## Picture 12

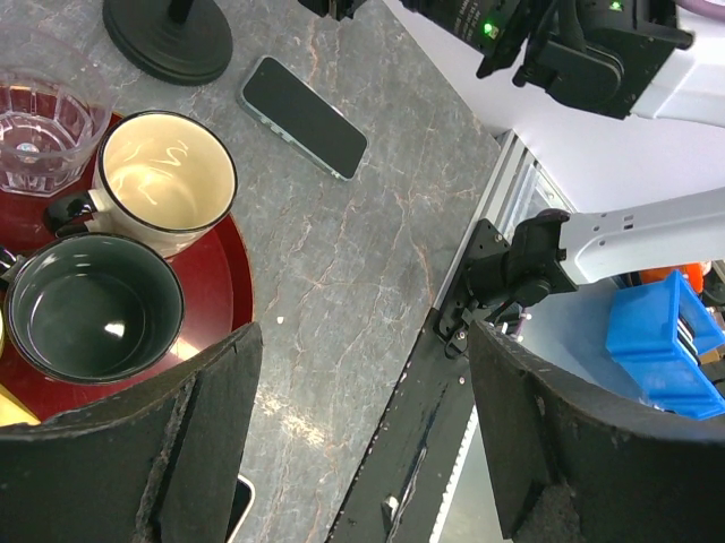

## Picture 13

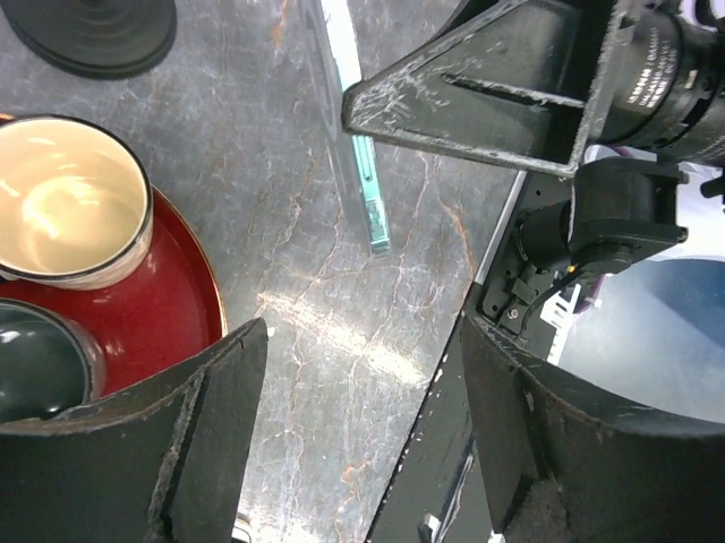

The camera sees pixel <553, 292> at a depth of 0.457 m.
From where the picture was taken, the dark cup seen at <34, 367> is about 0.276 m away.
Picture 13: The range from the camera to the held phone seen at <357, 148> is 0.167 m.
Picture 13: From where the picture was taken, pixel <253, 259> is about 0.354 m away.
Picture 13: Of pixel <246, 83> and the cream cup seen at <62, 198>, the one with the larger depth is pixel <246, 83>.
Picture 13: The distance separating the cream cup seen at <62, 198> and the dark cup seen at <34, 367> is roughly 0.110 m.
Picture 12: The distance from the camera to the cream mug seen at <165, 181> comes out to 0.363 m.
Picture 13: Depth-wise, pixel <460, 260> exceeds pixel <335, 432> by 0.072 m.
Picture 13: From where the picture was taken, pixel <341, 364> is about 0.372 m away.
